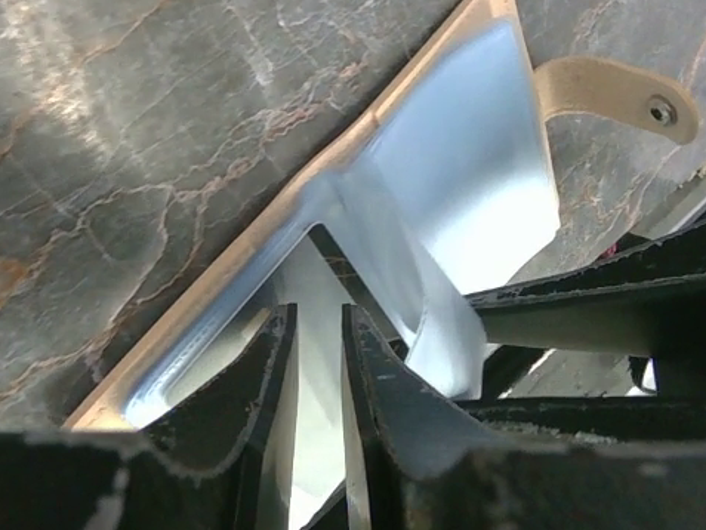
| distance from camera to the spot at pixel column 409, row 9 (cm) | 15 |
| the spot at pixel column 200, row 363 depth (from camera) (cm) | 15 |
| 3D dist the spot at pixel column 188, row 96 to the spot at pixel column 375, row 366 (cm) | 6 |
| point-to-point distance the spot at pixel column 671, row 33–the spot at pixel column 200, row 363 (cm) | 23 |
| the spot at pixel column 591, row 407 depth (cm) | 14 |
| the spot at pixel column 184, row 324 distance to camera (cm) | 14 |
| measured depth of the spot at pixel column 671, row 33 (cm) | 26 |
| camera range to the spot at pixel column 375, row 366 (cm) | 10 |
